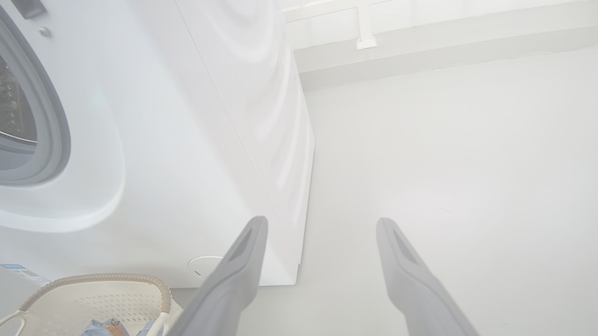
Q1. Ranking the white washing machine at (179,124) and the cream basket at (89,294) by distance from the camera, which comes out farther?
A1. cream basket

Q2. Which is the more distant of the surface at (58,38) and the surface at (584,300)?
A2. surface at (584,300)

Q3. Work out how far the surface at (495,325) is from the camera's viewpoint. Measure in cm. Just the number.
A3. 34.9

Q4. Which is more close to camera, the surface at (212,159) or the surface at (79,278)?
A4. surface at (212,159)

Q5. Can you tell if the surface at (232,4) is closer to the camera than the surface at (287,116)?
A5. yes

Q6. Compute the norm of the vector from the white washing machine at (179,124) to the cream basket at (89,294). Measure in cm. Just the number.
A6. 39.6

